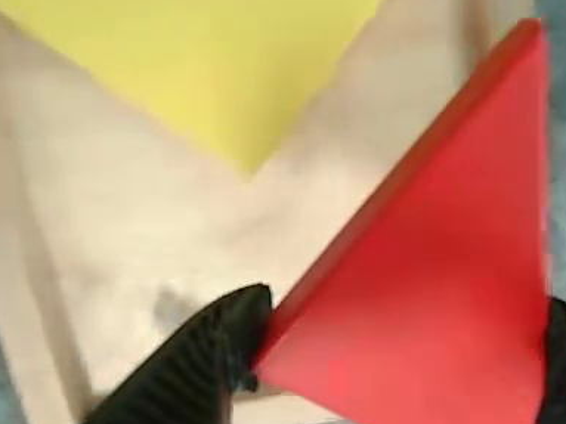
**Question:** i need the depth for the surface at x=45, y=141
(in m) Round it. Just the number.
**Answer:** 0.14

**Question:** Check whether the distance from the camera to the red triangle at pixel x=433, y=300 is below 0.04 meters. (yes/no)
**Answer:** no

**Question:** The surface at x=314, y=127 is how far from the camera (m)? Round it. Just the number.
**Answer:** 0.14

